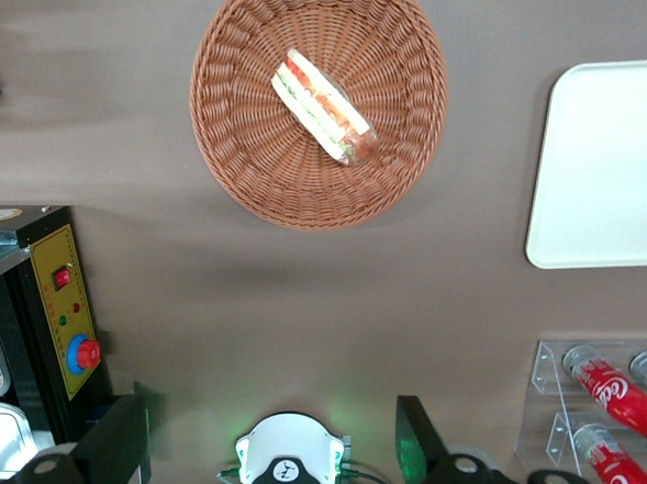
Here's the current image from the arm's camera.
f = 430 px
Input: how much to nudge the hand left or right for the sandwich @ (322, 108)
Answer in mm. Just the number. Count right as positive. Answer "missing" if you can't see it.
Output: +31
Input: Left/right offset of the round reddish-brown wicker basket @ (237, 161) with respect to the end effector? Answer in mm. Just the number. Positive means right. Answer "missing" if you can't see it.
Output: -72
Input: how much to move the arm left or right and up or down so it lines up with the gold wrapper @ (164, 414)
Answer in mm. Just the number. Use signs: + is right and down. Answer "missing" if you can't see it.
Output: missing
